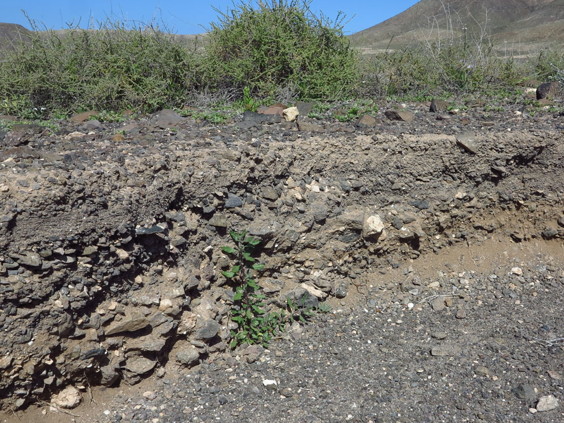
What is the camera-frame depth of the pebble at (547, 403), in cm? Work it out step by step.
Edges: (535, 405), (559, 404)
Actual span across the line of sight ~ 13.7 cm
Span in pixels = sqrt((559 - 535)**2 + (405 - 404)**2) = 24 px
Focal length ~ 500 px
Distance = focal length * actual span / span in pixels = 500 * 13.7 / 24 = 285.4 cm
